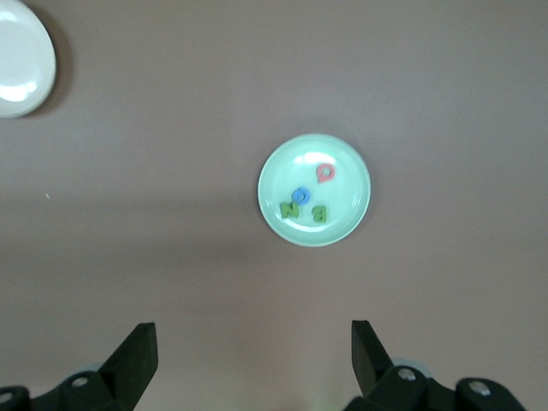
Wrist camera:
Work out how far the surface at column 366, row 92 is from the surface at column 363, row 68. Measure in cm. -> 4.1
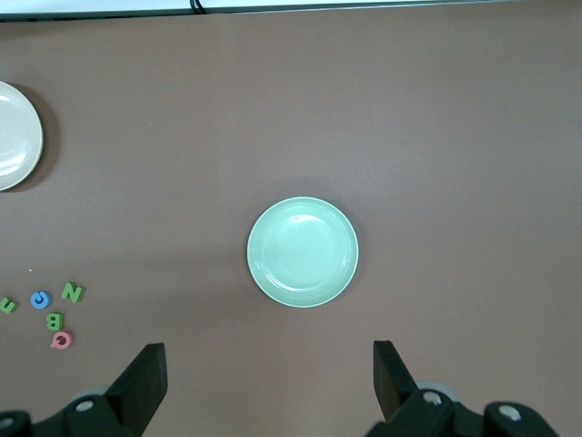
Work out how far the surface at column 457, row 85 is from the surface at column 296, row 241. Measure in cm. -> 41.2
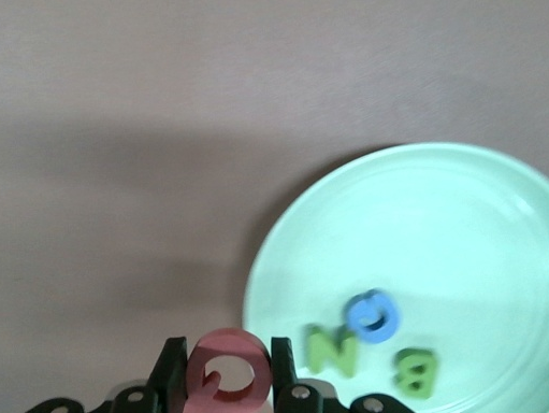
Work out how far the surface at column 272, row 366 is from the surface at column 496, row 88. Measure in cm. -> 20.2
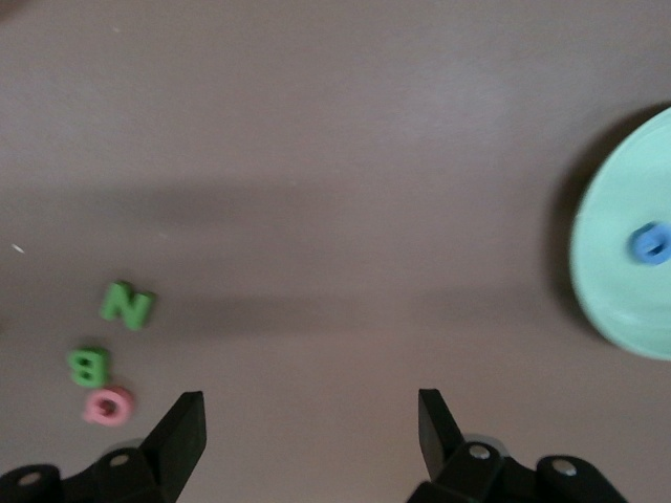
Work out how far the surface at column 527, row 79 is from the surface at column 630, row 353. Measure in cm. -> 24.3
